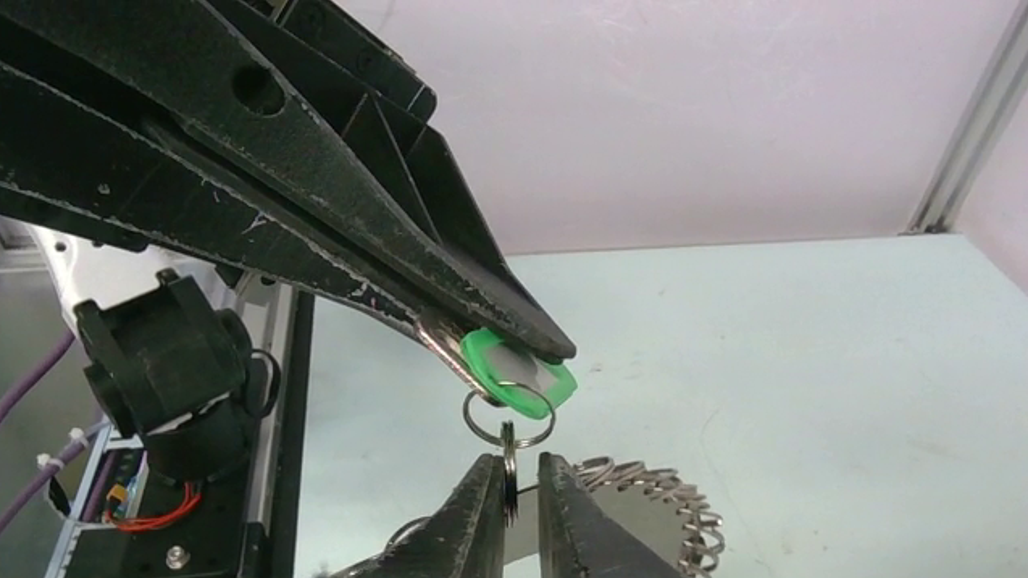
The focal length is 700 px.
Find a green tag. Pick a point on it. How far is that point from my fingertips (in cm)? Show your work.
Where the fingertips would meet: at (521, 468), depth ≈ 14.9 cm
Green tag: at (496, 362), depth ≈ 14.8 cm
Forward = object depth - fingertip depth = 14.8 - 14.9 = -0.1 cm
Right of the fingertips ≈ -0.5 cm
Down from the fingertips ≈ -2.3 cm
Straight-line distance = sqrt(forward^2 + right^2 + down^2) = sqrt((-0.1)^2 + (-0.5)^2 + (-2.3)^2) = 2.4 cm
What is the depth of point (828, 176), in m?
0.78
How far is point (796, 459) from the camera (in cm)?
53.3
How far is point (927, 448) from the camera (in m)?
0.55
